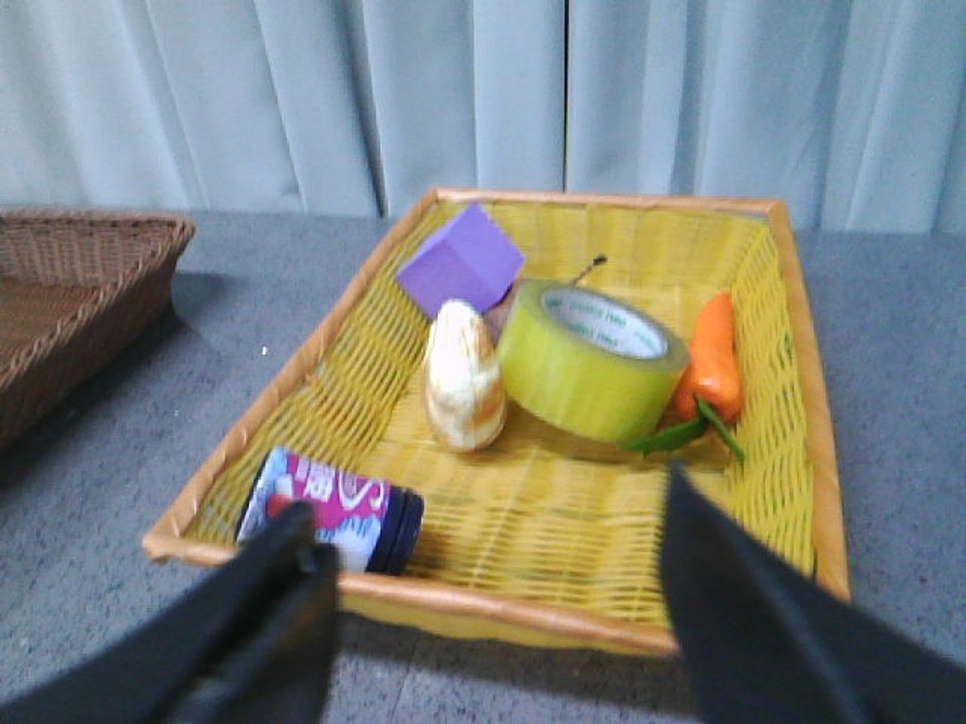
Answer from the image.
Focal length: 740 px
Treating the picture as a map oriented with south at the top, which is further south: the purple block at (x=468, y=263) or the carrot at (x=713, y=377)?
the purple block
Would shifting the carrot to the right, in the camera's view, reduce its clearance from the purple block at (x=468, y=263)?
no
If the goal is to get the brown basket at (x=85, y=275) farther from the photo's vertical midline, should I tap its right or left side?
right
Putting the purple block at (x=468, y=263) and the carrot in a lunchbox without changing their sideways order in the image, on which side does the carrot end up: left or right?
right
